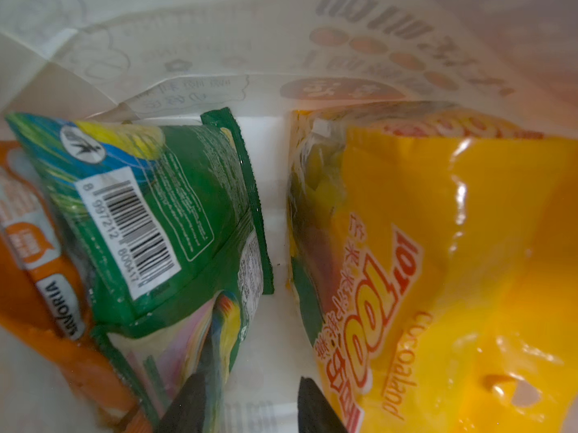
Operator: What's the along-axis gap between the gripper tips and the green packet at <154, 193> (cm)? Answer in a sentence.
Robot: Only counting the approach direction, the green packet at <154, 193> is forward of the fingertip plane by 3.2 centimeters.
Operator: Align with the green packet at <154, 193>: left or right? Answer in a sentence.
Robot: From the hand's current position, the green packet at <154, 193> is to the left.
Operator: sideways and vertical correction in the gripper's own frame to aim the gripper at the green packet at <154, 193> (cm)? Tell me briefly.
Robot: You'd move 3.3 centimeters to the left and 5.5 centimeters up.
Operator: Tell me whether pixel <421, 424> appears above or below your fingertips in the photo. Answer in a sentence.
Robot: Pixel <421, 424> appears below the fingertips in the photo.
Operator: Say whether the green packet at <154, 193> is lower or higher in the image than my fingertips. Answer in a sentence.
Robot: The green packet at <154, 193> is higher in the image.
